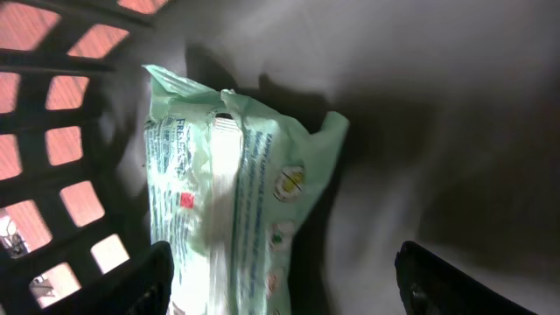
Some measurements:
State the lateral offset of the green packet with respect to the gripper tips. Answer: Left 1 cm.
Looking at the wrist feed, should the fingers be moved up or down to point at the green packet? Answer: Up.
